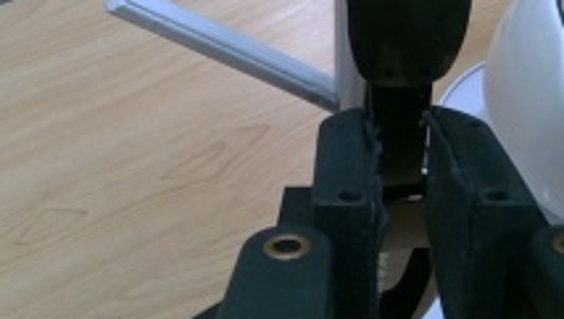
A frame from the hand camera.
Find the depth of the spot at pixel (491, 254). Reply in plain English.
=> Close to 7.7 cm.
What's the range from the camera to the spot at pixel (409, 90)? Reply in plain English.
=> The camera is 10.2 cm from the spot at pixel (409, 90).
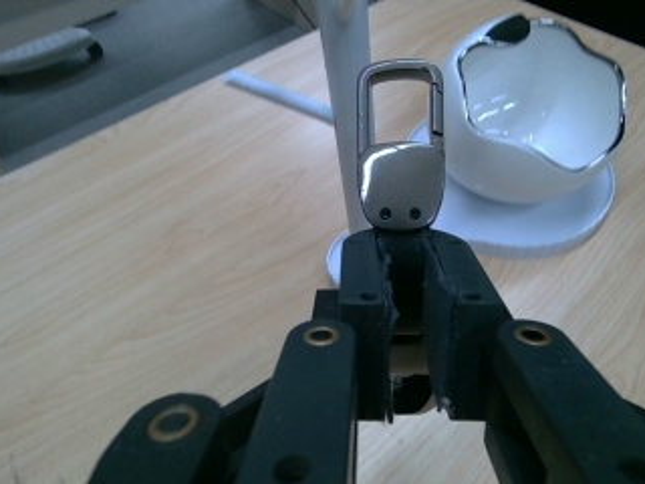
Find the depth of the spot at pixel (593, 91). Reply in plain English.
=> Close to 29.9 cm.
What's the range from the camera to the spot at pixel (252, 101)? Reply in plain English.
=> The camera is 45.2 cm from the spot at pixel (252, 101).
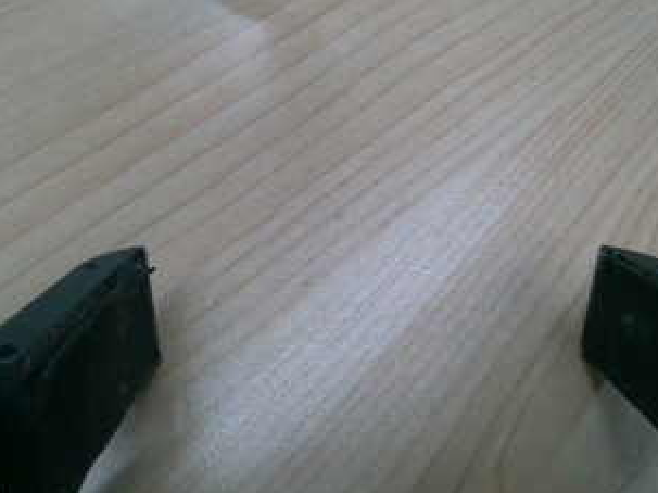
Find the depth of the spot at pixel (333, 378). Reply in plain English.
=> Close to 9.5 cm.
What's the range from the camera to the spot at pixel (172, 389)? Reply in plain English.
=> The camera is 9.3 cm from the spot at pixel (172, 389).
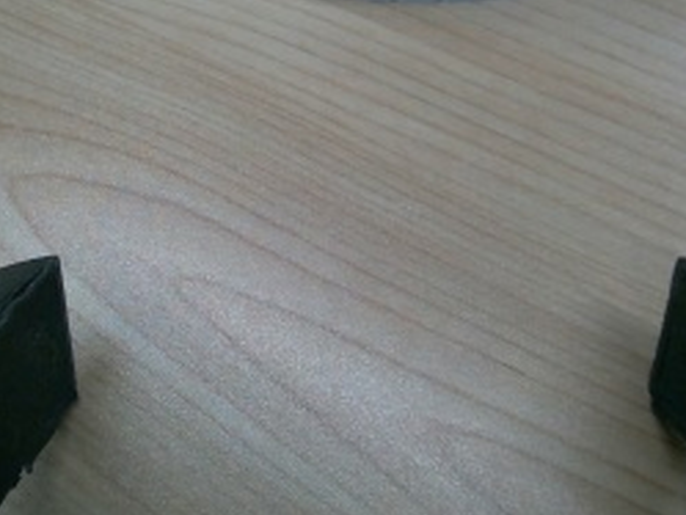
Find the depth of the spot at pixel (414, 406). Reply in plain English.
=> Close to 9.4 cm.
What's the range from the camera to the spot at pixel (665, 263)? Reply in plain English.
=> The camera is 10.7 cm from the spot at pixel (665, 263).
